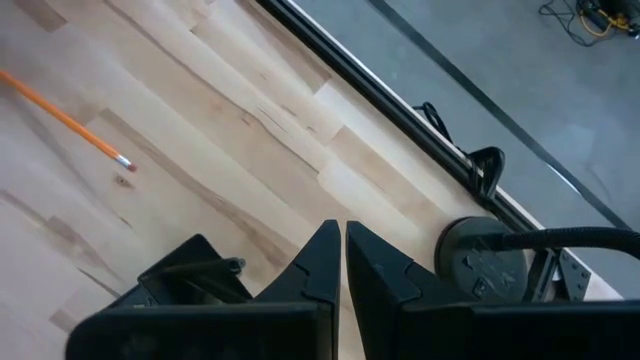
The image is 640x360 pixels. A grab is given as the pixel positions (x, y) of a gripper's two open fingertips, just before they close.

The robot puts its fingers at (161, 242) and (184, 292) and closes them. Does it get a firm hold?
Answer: No

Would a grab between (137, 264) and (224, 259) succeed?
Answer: No

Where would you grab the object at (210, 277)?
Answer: [[224, 248], [243, 307]]

